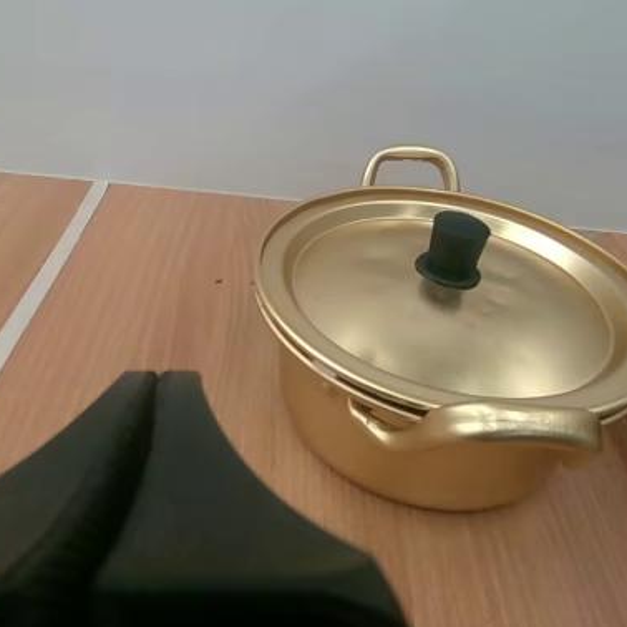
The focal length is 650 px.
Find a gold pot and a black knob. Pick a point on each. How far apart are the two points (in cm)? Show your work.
Gold pot: pixel (461, 350), depth ≈ 24.1 cm
Black knob: pixel (458, 234), depth ≈ 26.1 cm
Offset in the image plane ≈ 4.4 cm
Depth offset = 26.1 − 24.1 = 2.0 cm
Distance = √(offset in the image plane² + depth offset²) = √(4.4² + 2.0²) = 4.8 cm
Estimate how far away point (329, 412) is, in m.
0.252
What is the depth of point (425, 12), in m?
0.417
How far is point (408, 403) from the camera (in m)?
0.213
